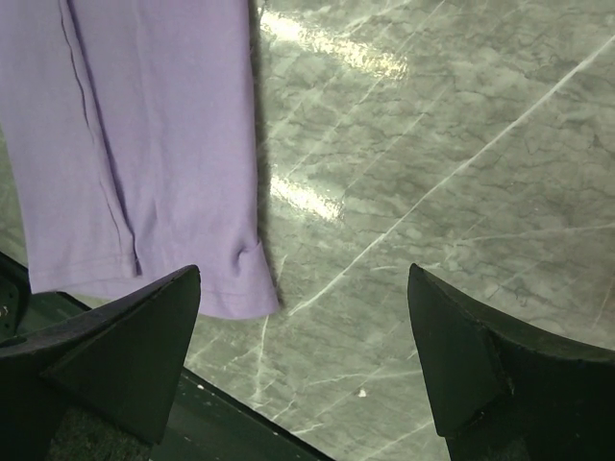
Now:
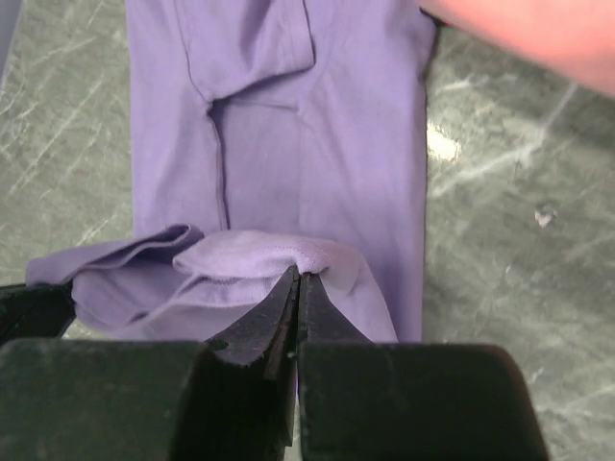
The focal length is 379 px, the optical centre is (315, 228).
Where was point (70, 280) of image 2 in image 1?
out of view
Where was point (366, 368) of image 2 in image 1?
on the gripper
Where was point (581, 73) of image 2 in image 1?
out of view
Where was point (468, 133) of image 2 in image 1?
out of view
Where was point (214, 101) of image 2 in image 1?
out of view
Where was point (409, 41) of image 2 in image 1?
out of view
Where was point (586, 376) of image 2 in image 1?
out of view
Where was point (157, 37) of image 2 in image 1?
out of view
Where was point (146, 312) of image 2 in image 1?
out of view
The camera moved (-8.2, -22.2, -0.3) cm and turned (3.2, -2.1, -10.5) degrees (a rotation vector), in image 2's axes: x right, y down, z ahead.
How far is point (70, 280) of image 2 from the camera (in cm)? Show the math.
Match in image 1: out of view, so can't triangulate
Depth: about 22.5 cm
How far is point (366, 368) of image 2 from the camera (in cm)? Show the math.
Match in image 1: it moves with the camera, so can't triangulate
Depth: about 3.2 cm
